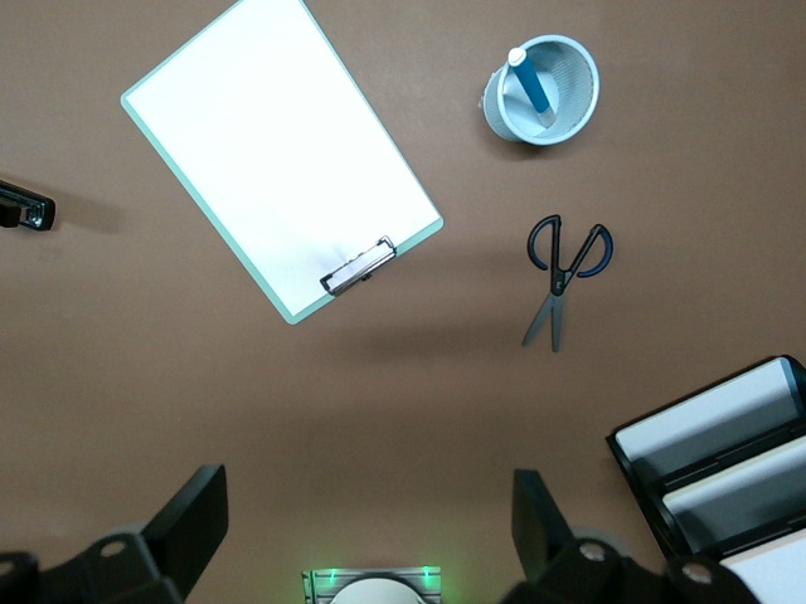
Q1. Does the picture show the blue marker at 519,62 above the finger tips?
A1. Yes.

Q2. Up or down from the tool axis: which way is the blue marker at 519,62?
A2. Up.

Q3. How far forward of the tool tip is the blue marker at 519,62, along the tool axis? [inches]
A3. Approx. 10.5 inches.

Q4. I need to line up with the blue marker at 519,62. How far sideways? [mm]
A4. Right: 108 millimeters.

